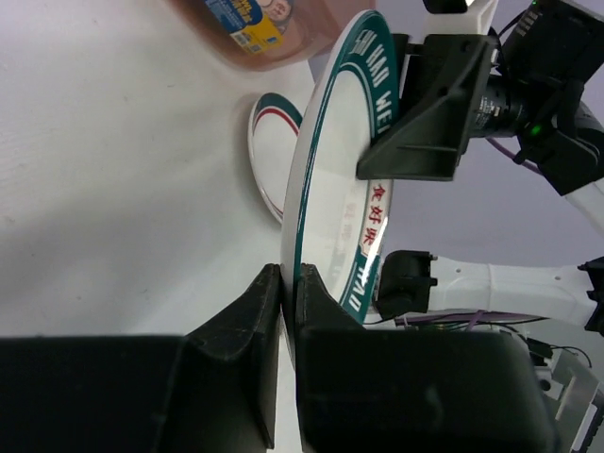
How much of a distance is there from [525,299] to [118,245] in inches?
18.46

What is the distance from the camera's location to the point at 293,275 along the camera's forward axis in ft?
0.41

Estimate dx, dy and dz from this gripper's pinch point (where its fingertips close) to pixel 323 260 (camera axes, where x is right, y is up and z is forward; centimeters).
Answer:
(1.7, -0.2, 7.6)

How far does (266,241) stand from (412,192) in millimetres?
440

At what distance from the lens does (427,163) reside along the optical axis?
0.897 ft

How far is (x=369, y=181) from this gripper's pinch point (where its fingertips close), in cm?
14.8

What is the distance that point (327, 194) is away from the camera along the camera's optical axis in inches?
8.86

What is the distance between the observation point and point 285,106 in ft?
1.80

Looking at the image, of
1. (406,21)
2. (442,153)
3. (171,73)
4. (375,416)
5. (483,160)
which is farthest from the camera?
(483,160)

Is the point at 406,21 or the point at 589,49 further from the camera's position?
the point at 406,21

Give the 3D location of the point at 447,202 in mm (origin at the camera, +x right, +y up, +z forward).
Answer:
(304, 61, 781)

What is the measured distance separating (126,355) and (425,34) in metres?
0.33

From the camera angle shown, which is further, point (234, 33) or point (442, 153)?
point (234, 33)

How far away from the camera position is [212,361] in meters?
0.04

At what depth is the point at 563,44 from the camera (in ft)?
0.92

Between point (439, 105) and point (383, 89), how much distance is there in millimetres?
44

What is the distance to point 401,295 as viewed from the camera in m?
0.50

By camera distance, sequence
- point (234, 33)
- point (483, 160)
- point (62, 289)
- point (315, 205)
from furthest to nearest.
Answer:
point (483, 160), point (234, 33), point (62, 289), point (315, 205)

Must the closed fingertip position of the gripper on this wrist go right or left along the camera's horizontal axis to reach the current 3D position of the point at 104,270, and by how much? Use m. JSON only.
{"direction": "left", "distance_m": 0.144}

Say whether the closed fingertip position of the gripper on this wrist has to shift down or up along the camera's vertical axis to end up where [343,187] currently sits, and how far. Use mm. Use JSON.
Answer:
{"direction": "up", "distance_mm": 45}

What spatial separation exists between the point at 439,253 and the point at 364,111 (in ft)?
2.21

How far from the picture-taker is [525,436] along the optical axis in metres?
0.03

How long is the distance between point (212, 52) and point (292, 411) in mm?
443

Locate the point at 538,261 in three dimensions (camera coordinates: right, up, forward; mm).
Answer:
(494, -65, 771)

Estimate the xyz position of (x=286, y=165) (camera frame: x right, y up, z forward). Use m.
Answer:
(-0.027, 0.096, 0.542)

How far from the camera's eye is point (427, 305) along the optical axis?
1.635 feet

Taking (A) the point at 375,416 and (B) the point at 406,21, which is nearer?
(A) the point at 375,416
